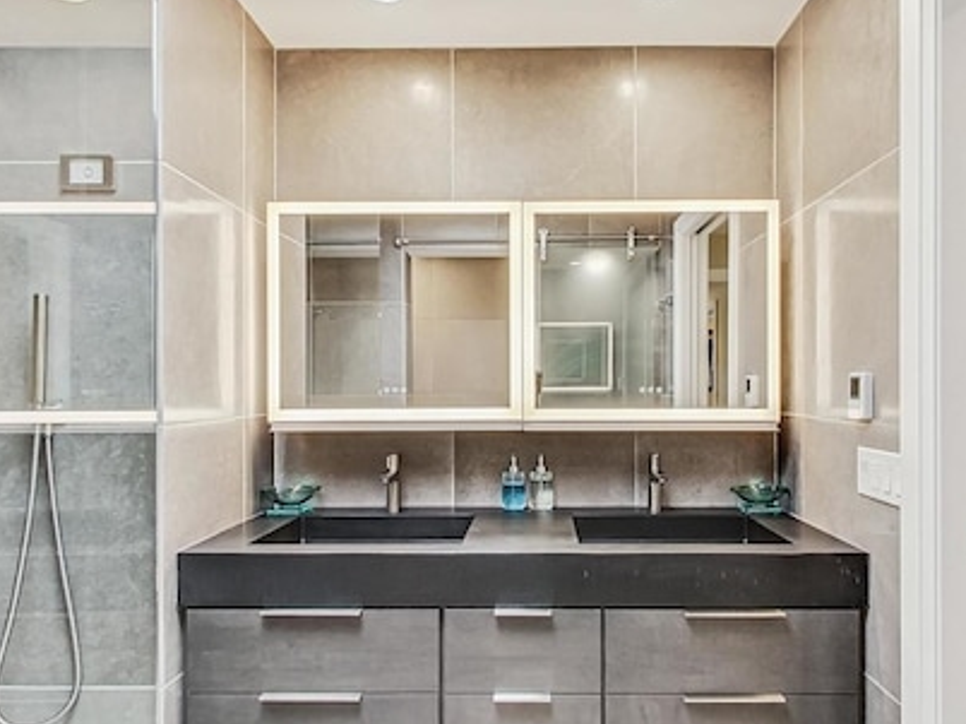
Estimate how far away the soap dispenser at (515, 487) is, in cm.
229.9
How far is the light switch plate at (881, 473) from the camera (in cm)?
162.3
